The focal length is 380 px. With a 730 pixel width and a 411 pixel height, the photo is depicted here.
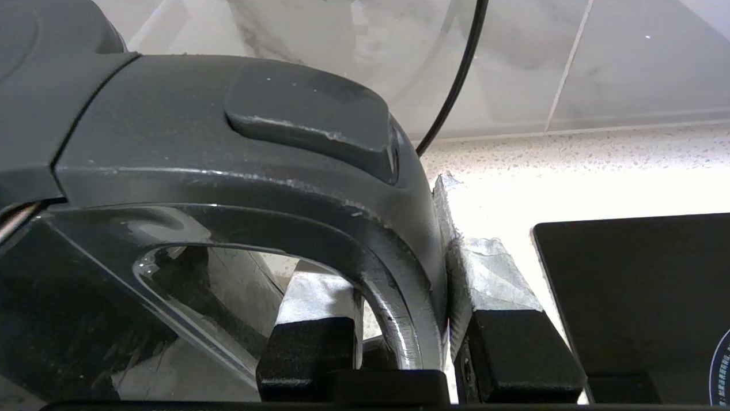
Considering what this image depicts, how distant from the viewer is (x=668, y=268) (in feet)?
0.929

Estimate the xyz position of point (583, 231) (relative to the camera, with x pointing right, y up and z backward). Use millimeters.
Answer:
(182, -22, -310)

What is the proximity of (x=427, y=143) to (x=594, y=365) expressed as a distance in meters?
0.199

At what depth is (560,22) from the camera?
0.255 meters

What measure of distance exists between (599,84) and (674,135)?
0.110 m

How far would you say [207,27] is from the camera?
0.262m

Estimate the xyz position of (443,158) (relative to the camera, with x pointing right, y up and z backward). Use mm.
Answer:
(72, 43, -347)

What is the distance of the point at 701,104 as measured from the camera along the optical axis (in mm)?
300

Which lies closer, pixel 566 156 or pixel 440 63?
pixel 440 63

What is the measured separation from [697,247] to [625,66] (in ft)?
0.500

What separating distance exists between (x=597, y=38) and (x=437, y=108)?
119mm

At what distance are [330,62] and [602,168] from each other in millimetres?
256

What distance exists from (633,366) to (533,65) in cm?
21.9

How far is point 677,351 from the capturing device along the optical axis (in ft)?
0.806

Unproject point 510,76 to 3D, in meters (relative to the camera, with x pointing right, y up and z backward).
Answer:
(0.111, 0.098, -0.286)

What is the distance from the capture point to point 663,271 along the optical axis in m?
0.282

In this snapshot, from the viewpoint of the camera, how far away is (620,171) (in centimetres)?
33.5

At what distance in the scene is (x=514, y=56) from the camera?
27.4 cm

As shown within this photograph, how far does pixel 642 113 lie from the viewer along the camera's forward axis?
0.308m

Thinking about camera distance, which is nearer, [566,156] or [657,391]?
[657,391]
